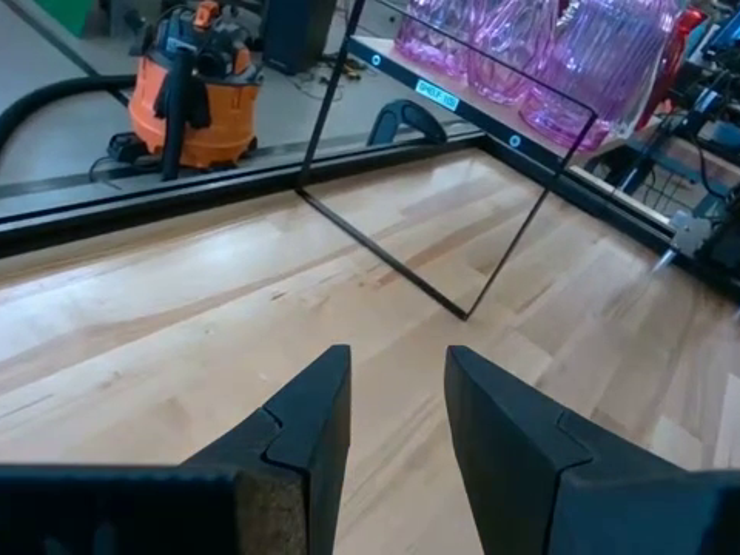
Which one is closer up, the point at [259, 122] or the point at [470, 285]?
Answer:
Looks like the point at [470, 285].
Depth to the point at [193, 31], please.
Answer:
Approximately 168.6 cm.
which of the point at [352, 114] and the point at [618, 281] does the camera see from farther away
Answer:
Probably the point at [352, 114].
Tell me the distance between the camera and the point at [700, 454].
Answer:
The depth is 37.6 cm.
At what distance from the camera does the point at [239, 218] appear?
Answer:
Close to 40.9 cm.
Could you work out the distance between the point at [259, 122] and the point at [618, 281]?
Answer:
The distance is about 255.8 cm.
